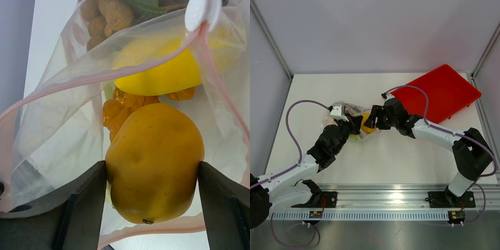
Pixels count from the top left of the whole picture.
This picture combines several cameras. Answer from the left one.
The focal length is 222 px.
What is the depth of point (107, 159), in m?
0.138
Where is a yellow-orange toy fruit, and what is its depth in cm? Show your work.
Position in the image: (153, 150)
Edge pixels: (137, 223), (168, 104)
Size in the image = √((168 − 137)² + (223 − 104)²) = 123 px
Real size ≈ 7.6 cm
Depth = focal length × real size ÷ size in the image = 222 × 7.6 ÷ 123 = 13.7 cm
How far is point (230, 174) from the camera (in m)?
0.244
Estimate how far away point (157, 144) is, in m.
0.128
